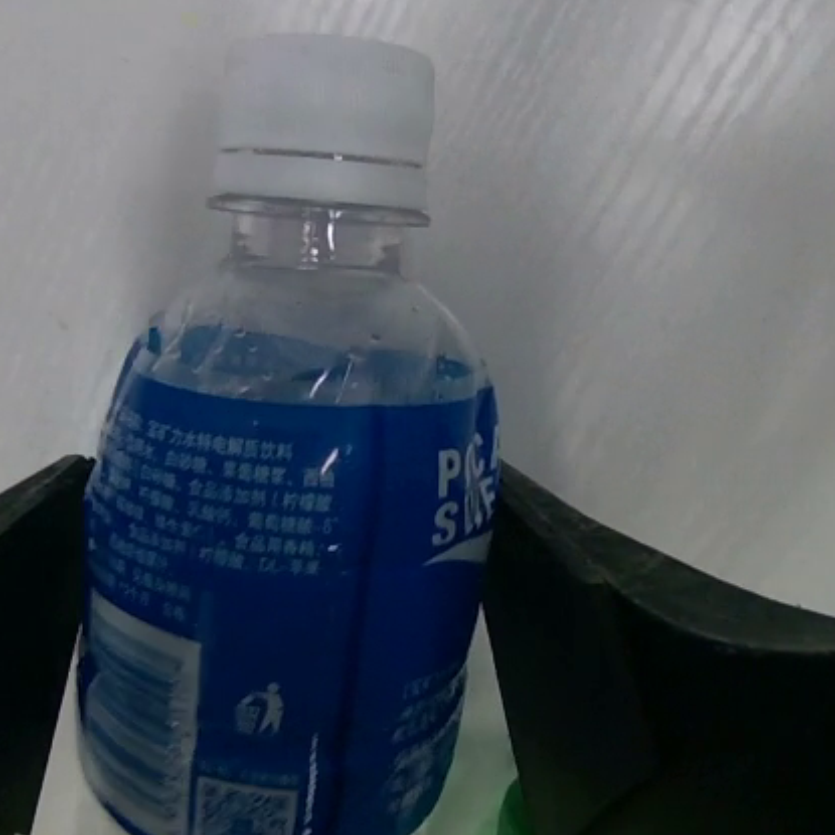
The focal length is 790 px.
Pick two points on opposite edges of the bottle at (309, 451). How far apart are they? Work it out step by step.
True span ≈ 5.7 cm
Endpoints: (107, 421), (495, 480)
Span in the image = sqrt((495 - 107)^2 + (480 - 421)^2) = 392 px
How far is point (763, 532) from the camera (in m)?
0.155
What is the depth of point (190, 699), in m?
0.104
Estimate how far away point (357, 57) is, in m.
0.102
